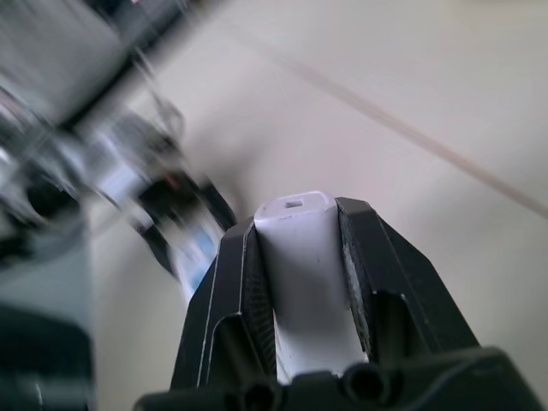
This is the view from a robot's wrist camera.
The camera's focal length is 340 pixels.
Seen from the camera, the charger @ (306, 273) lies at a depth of 8 centimetres.
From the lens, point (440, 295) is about 6 centimetres away.
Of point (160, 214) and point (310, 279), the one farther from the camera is point (160, 214).
